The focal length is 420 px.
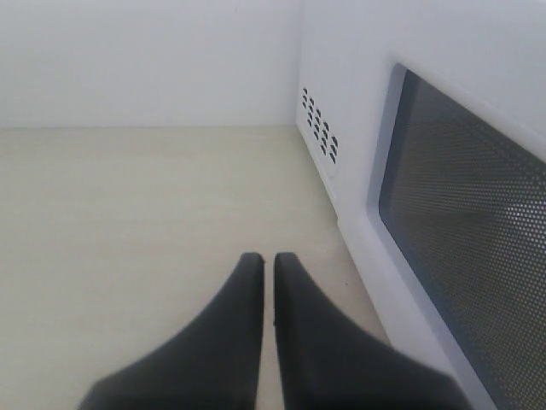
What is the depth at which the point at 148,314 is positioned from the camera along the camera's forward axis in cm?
34.8

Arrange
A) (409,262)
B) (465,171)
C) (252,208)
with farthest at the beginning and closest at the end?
(252,208) > (409,262) > (465,171)

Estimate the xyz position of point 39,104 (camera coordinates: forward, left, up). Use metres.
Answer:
(0.604, 0.330, 0.116)

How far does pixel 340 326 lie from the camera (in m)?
0.07

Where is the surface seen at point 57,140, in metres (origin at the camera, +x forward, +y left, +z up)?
(0.615, 0.311, 0.066)

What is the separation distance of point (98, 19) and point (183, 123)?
0.583 ft

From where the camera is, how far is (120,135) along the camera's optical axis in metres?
0.64

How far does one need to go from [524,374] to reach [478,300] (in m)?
0.04

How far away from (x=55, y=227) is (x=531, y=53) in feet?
1.44

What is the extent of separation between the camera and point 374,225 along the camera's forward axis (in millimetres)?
367

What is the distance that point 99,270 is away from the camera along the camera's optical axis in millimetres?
390

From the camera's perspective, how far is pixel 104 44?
0.57 meters

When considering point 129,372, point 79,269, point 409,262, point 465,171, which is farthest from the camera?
point 79,269

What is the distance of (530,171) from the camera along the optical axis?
0.19 meters

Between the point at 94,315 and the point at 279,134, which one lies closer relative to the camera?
the point at 94,315

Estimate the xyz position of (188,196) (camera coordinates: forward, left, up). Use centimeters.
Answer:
(49.8, 9.8, -1.3)

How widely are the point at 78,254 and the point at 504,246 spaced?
0.36 meters

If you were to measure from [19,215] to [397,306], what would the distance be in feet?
1.30

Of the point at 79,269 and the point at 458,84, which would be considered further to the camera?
the point at 79,269

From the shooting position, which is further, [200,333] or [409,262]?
[409,262]

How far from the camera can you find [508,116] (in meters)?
0.19

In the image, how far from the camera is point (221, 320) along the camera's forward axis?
0.251ft

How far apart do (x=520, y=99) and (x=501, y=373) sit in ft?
0.46
